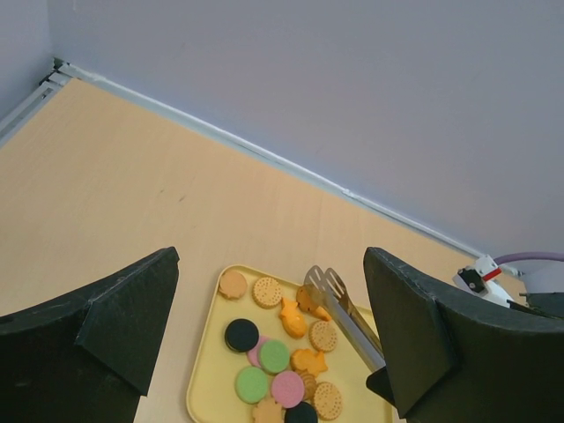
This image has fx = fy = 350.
Find the black cookie seen at (241,332) in the image. Is the tan cookie seen at (328,400) to the right or left of it?
[A] right
[B] left
=> A
Which sideways move, left or right, gets the gripper away from the yellow tray seen at (212,400)?
[A] right
[B] left
=> A
quick one: in the image, would the black cookie seen at (241,332) go down or up to get to the yellow tray seen at (212,400)?
[A] down
[B] up
=> A
To head to the black cookie seen at (241,332), should the tan cookie seen at (328,400) move down or up in the image?
[A] down
[B] up
=> B
